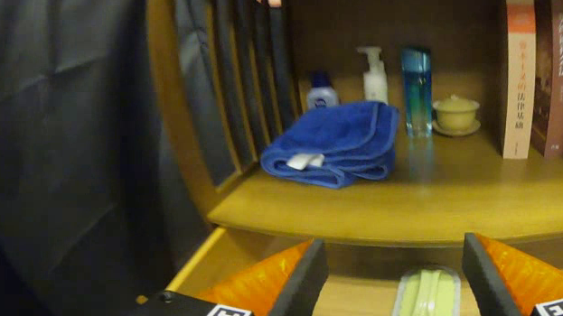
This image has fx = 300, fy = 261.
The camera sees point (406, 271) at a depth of 15.1 in.
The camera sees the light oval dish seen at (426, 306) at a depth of 11.2 in.
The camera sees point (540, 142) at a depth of 14.1 in.
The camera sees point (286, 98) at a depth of 26.3 in.
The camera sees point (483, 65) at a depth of 19.0 in.
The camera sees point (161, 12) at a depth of 12.5 in.
